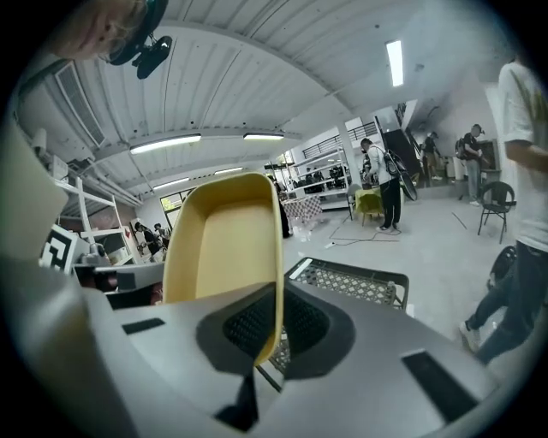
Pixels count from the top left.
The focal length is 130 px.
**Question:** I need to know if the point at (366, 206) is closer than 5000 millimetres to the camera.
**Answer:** yes

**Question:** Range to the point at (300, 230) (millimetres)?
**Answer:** That's 3374 millimetres.

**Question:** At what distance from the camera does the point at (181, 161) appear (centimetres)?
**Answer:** It's about 301.5 centimetres away.

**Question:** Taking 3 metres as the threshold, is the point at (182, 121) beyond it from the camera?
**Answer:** no

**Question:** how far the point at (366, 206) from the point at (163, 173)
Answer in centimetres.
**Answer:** roughly 524.0 centimetres

